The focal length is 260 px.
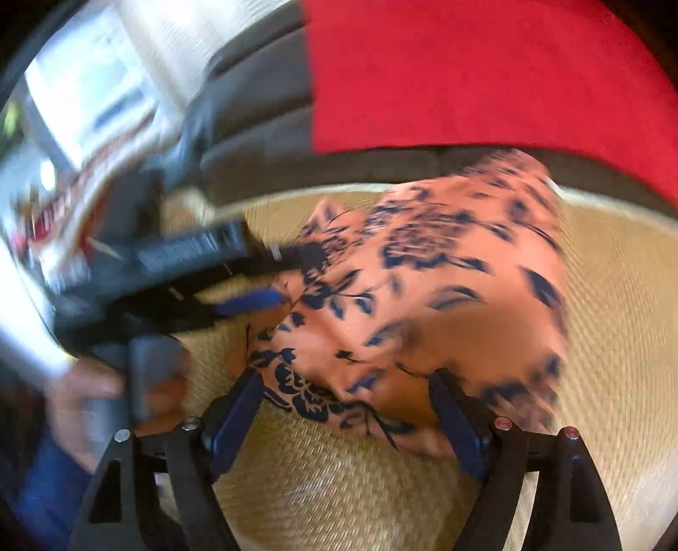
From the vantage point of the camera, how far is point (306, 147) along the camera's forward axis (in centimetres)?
48.8

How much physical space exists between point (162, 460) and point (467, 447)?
108mm

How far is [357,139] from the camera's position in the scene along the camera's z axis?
1.374 ft

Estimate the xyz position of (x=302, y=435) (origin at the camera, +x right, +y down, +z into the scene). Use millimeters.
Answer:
(-33, 144, 202)

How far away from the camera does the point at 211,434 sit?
7.0cm

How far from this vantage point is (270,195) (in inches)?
22.95

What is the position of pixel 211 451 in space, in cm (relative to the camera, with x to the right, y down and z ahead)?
(-4.4, 5.8, 6.5)

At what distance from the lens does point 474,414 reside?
0.238ft

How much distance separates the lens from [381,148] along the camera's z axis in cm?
40.8

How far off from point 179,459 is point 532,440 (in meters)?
0.113

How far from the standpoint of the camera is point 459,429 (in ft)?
0.242

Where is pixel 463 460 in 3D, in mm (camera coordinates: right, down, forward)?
(43, 62, 64)

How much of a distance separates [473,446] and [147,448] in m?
0.115

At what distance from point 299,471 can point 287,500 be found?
3.3cm

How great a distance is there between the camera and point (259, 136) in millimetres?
543

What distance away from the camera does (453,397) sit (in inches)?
3.31
